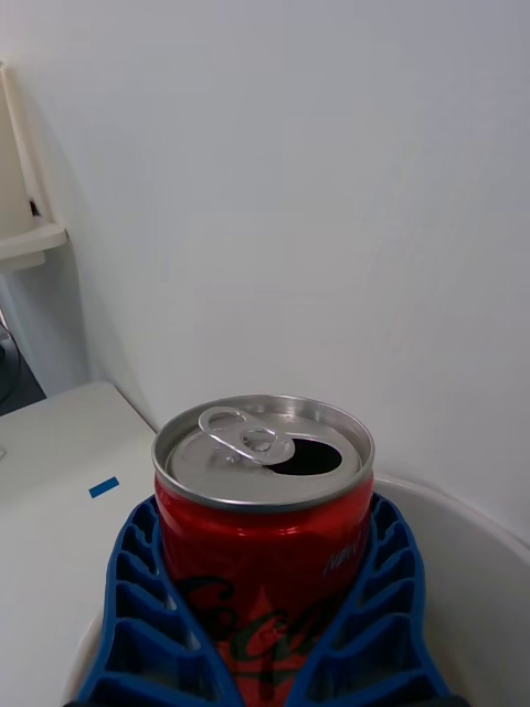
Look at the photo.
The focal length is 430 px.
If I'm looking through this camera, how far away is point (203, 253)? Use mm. 353
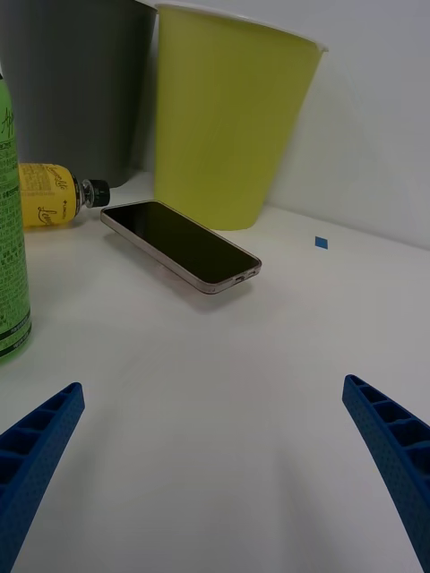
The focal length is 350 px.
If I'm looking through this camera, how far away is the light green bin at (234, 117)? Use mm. 390
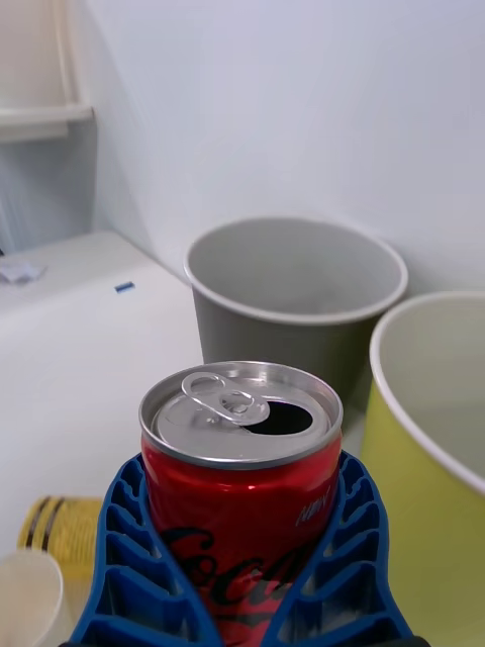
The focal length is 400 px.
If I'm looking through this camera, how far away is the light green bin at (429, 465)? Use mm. 210
